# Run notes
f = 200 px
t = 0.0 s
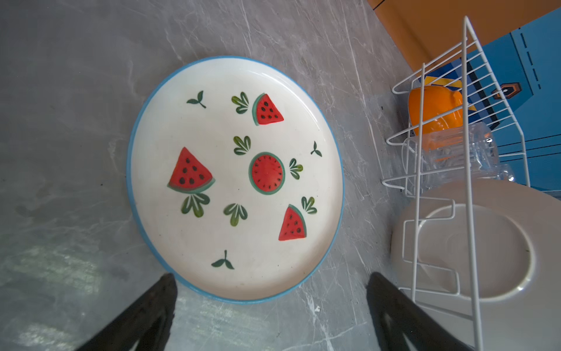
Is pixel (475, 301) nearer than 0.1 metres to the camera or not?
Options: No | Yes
No

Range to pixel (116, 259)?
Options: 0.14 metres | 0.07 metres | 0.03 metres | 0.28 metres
0.14 metres

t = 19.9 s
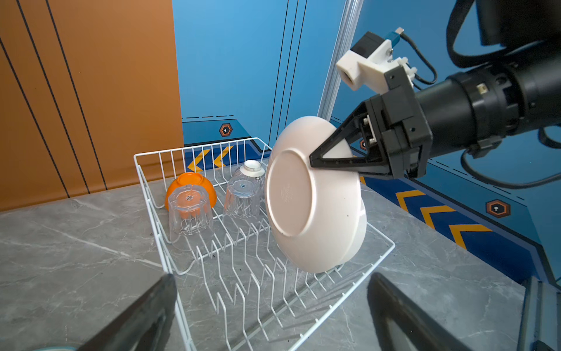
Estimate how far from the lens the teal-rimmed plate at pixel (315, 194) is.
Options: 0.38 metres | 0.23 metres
0.23 metres

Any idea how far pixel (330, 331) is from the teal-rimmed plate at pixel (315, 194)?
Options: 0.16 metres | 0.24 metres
0.24 metres

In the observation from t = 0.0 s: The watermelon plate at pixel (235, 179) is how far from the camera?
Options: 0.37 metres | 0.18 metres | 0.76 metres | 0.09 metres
0.18 metres

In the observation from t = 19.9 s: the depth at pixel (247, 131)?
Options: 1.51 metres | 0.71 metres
0.71 metres

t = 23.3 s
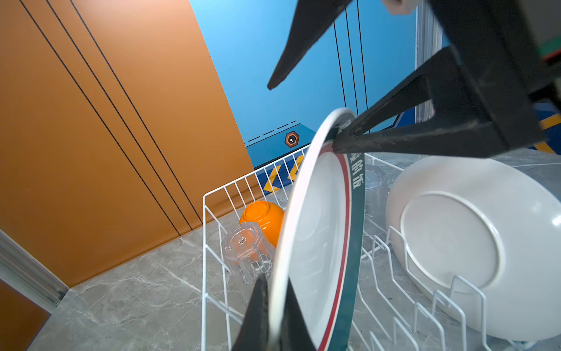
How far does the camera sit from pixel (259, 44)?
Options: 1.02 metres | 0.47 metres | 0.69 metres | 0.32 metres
0.47 metres

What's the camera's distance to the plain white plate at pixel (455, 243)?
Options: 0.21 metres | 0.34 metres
0.21 metres

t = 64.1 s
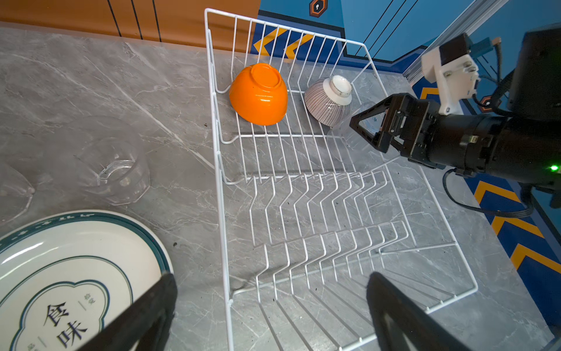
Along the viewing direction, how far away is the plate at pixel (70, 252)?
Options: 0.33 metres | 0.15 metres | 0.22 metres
0.22 metres

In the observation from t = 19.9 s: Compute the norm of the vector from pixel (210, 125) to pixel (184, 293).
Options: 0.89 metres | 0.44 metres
0.44 metres

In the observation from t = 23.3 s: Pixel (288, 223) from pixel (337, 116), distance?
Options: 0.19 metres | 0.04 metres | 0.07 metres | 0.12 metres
0.07 metres

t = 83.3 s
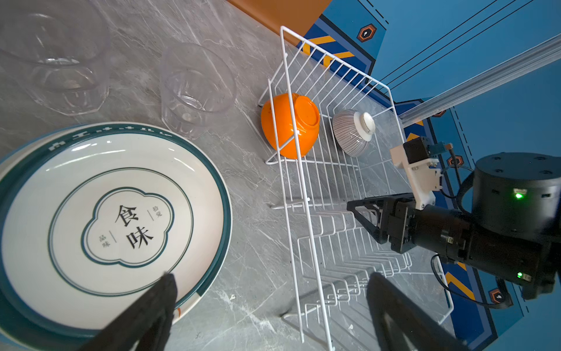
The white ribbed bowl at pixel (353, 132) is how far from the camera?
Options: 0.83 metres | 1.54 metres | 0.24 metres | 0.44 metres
0.44 metres

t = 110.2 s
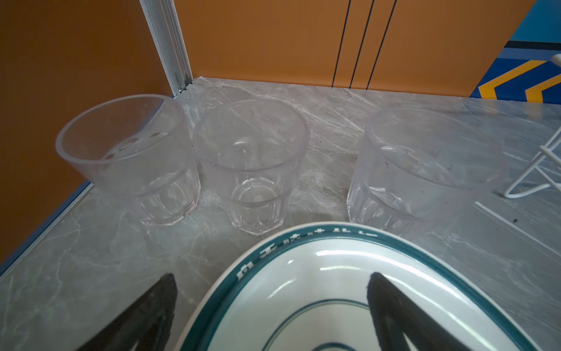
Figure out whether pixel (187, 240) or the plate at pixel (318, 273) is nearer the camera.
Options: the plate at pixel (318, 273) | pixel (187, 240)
the plate at pixel (318, 273)

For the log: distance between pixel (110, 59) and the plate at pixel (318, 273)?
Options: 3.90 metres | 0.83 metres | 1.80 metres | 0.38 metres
0.38 metres

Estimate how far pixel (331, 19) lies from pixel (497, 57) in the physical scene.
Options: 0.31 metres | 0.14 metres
0.31 metres

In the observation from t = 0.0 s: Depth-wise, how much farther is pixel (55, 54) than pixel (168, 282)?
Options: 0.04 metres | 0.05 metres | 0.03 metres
0.05 metres

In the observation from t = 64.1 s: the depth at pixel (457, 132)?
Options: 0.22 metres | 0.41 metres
0.22 metres

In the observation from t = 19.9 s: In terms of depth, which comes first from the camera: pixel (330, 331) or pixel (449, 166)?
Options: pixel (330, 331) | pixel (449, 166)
pixel (330, 331)

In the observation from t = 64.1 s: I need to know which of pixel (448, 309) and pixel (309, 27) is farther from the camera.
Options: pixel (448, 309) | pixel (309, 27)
pixel (309, 27)

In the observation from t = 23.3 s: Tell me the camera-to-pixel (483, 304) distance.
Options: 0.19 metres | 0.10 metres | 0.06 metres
0.19 metres

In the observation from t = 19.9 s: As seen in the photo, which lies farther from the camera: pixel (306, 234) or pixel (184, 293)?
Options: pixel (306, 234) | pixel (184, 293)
pixel (184, 293)

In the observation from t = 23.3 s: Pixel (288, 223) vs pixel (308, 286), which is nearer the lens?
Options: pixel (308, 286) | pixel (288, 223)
pixel (288, 223)

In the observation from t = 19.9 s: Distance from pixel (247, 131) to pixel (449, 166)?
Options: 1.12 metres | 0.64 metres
0.64 metres

